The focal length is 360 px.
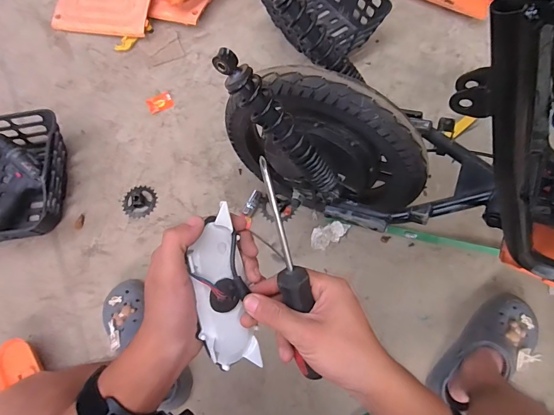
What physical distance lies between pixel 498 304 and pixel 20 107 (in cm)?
138.0

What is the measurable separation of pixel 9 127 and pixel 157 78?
0.412 meters

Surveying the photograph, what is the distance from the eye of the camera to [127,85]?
1.083 m

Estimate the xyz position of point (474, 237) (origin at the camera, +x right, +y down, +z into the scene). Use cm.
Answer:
(47.3, 7.1, 85.3)

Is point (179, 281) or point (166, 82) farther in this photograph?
point (166, 82)

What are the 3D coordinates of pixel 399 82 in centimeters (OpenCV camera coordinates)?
(35.8, -36.6, 104.5)

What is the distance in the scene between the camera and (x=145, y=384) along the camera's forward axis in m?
0.280

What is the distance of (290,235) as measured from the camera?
0.873 m

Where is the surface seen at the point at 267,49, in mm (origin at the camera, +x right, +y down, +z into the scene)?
(-31, -500, 1131)

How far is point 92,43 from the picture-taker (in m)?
1.169

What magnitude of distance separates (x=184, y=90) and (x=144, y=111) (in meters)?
0.134

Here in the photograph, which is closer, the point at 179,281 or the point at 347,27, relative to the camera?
the point at 179,281

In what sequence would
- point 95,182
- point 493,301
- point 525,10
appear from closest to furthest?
point 525,10
point 493,301
point 95,182

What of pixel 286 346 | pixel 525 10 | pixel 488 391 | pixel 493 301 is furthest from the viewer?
pixel 493 301

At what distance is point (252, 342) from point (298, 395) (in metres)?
0.494

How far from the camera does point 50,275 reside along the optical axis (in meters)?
0.862

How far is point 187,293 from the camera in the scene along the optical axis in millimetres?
279

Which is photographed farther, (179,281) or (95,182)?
(95,182)

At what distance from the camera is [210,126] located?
100.6cm

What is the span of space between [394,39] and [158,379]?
115.5 centimetres

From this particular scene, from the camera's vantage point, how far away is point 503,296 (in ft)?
2.557

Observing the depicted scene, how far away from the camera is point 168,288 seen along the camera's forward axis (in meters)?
0.271

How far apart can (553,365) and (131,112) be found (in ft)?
3.967
